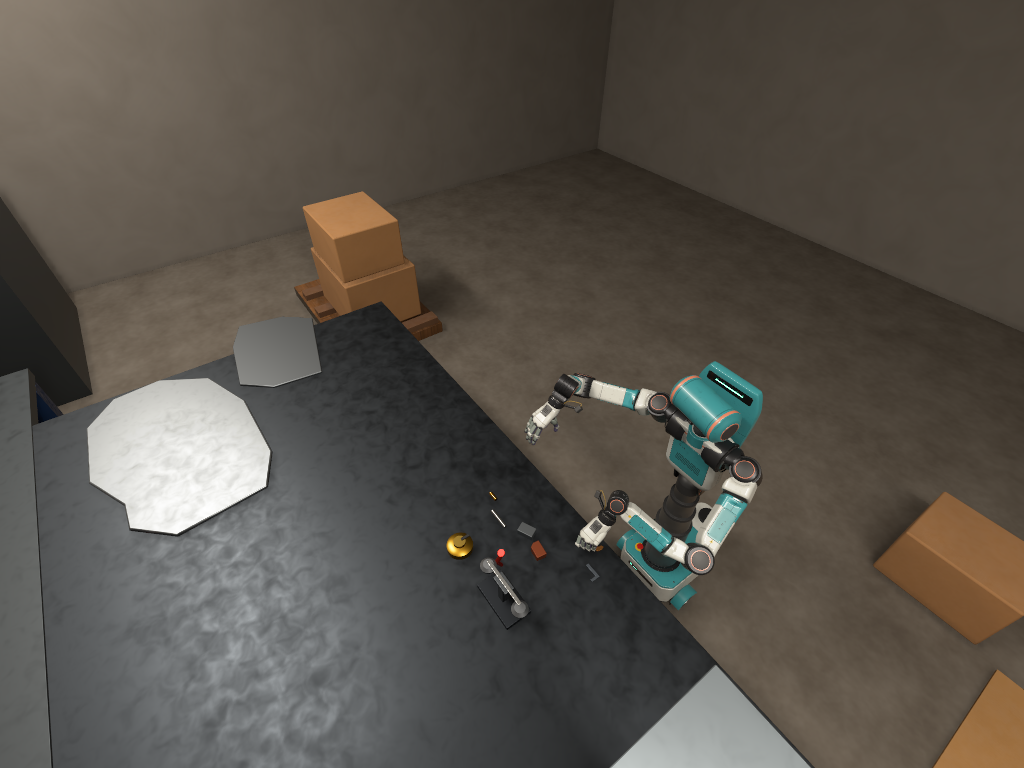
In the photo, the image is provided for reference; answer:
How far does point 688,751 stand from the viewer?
0.61 metres

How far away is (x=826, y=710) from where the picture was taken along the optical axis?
7.462ft

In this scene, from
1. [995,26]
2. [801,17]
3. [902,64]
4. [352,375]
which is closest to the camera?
[352,375]

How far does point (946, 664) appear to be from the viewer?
2414mm

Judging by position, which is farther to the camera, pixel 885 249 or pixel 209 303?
pixel 885 249

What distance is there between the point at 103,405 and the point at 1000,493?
16.160 feet

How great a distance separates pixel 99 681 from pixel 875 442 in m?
4.11

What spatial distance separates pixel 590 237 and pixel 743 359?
2175 mm

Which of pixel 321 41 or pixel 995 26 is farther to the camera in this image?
pixel 321 41

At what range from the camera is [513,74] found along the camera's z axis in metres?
5.92

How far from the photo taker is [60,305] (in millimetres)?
3960

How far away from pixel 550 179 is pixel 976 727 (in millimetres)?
6083

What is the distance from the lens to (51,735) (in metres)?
1.47

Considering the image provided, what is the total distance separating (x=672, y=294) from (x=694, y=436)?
10.008ft

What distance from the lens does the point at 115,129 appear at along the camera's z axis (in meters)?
4.16

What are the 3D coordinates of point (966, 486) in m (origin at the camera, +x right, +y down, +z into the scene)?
(2.766, 0.624, 3.145)

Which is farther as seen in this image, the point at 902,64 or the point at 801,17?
the point at 801,17

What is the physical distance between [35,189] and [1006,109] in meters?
7.45

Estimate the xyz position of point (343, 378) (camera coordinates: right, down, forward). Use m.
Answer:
(-0.832, -0.027, 2.551)

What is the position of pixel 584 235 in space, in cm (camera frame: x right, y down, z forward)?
(76.3, -156.2, 543.6)

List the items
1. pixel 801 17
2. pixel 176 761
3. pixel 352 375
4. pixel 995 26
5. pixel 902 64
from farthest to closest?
pixel 801 17 → pixel 902 64 → pixel 995 26 → pixel 352 375 → pixel 176 761

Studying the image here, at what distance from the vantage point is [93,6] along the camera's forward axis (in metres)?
3.71

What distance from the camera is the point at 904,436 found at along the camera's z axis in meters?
3.43
